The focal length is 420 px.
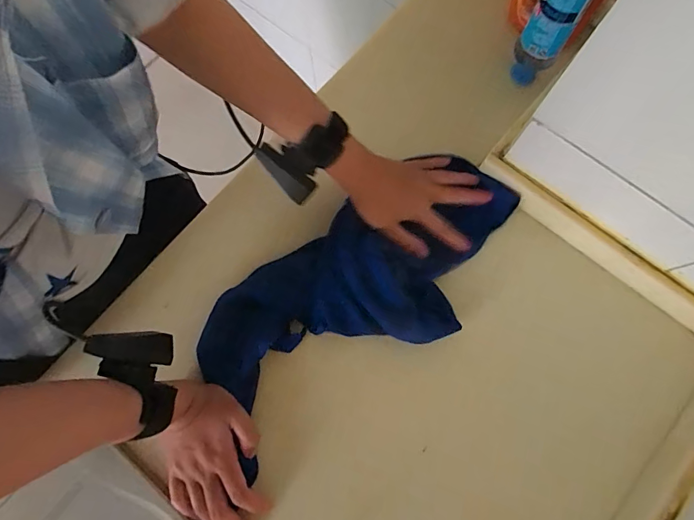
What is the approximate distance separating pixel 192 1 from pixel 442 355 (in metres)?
0.42

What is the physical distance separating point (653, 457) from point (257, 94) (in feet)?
1.63

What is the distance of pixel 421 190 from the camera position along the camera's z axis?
0.45 metres

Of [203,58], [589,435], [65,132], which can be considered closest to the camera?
[65,132]

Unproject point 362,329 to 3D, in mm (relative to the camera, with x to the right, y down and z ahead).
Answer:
(16, 72, 433)

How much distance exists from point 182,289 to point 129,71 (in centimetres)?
28.2

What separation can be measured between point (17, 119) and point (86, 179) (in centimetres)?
8.9

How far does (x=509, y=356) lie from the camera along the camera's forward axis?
18.77 inches

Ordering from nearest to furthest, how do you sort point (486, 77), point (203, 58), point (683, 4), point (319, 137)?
point (683, 4) → point (203, 58) → point (319, 137) → point (486, 77)

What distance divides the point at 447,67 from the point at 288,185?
1.333 ft

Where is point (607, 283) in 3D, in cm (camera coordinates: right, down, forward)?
(28.7, 2.6, 46.1)

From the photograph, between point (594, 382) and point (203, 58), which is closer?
point (203, 58)

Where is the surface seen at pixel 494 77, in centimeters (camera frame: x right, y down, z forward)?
(22.9, -28.2, 64.8)

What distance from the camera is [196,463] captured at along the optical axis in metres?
0.40

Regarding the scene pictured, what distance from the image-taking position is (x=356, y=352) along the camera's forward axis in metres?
0.49

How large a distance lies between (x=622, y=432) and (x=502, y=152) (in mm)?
309

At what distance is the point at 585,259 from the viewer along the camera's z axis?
0.47m

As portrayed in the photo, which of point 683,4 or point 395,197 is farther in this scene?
point 395,197

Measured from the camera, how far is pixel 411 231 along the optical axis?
448 millimetres

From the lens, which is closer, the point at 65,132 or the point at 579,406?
the point at 65,132

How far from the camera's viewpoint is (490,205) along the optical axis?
0.47 m

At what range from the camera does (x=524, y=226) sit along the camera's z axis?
475mm

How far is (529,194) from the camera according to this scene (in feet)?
1.49
